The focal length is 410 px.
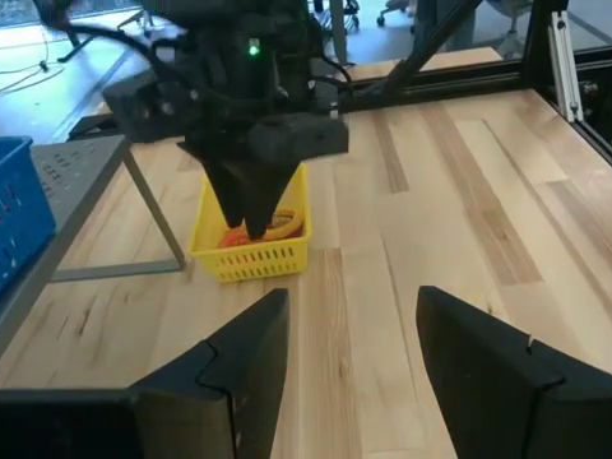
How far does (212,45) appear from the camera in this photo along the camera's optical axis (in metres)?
0.26

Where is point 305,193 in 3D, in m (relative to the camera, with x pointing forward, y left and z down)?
(0.426, 0.000, -0.037)

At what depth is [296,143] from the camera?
0.756ft

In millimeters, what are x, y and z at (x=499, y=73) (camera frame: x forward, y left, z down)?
(644, -307, -249)

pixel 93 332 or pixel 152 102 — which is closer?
pixel 152 102

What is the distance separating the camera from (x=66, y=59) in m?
3.92

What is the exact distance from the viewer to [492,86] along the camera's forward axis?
62.7cm

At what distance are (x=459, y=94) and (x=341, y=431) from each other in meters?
0.54

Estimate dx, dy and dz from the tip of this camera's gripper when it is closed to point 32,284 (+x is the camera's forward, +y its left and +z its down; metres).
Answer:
(0.123, 0.166, 0.011)

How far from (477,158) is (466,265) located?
185 mm

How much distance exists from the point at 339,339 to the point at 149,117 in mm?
224

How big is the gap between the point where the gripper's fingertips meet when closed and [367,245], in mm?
322

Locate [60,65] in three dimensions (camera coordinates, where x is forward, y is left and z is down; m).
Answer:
(3.865, 2.262, -1.512)

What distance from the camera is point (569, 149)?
496 mm

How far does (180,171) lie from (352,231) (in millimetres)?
287

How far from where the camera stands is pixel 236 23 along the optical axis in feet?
0.84

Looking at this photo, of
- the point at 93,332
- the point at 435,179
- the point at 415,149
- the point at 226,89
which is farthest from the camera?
the point at 415,149

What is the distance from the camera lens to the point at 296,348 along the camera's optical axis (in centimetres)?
34.8

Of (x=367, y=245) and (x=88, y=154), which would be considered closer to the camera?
(x=88, y=154)

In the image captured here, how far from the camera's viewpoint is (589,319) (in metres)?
0.32

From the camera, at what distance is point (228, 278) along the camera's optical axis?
41.0 cm

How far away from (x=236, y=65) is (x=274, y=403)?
0.752ft

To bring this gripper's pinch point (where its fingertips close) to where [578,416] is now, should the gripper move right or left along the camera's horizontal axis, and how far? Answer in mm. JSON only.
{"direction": "right", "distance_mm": 19}

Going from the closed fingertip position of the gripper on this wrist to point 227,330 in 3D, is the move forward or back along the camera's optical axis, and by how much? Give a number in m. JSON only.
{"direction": "back", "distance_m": 0.031}

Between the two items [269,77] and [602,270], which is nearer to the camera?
[269,77]

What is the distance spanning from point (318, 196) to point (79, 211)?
27.7cm

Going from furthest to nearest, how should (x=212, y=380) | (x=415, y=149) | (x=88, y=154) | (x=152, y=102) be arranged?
(x=415, y=149) > (x=88, y=154) > (x=152, y=102) > (x=212, y=380)
